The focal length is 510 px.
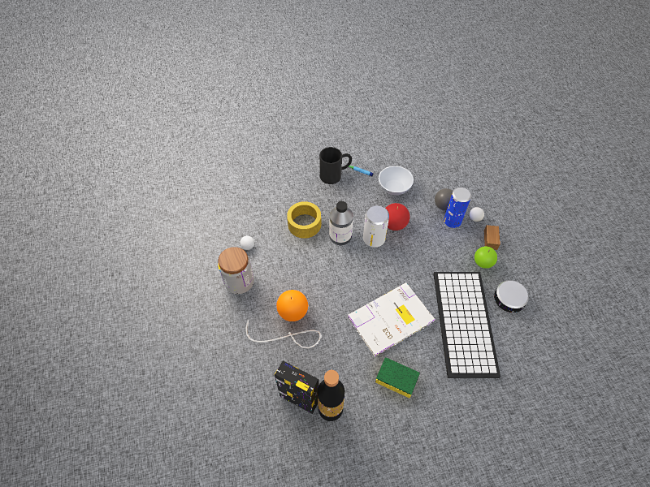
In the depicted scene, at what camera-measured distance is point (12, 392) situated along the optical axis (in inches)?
49.70

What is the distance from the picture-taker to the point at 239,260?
1.328 meters

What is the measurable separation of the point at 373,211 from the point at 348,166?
0.298 metres

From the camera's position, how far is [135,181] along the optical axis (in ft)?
5.366

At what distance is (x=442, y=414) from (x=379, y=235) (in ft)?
1.636

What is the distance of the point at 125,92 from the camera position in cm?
187.0

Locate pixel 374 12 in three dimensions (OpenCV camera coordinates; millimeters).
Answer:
(206, -967, 2141)

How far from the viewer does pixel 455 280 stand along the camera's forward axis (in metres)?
1.415

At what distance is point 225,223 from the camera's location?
1544 mm

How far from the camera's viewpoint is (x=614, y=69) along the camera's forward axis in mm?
1937

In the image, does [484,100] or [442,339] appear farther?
[484,100]

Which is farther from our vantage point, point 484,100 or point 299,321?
point 484,100

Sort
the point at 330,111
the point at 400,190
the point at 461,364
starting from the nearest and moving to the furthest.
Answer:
the point at 461,364 < the point at 400,190 < the point at 330,111

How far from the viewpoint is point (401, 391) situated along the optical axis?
4.066ft

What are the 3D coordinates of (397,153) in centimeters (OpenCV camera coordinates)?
(24.1, -29.8, 170.0)

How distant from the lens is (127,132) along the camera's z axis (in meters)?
1.756

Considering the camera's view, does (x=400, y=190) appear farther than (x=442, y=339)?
Yes

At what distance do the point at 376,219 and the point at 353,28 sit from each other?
3.479 ft

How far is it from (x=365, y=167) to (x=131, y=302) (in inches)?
32.33

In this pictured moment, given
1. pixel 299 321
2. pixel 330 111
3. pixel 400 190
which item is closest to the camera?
pixel 299 321

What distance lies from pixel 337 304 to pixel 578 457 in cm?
67.3

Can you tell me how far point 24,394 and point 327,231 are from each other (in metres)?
0.890

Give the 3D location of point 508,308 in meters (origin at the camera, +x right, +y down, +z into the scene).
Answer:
(0.487, 0.172, 1.360)
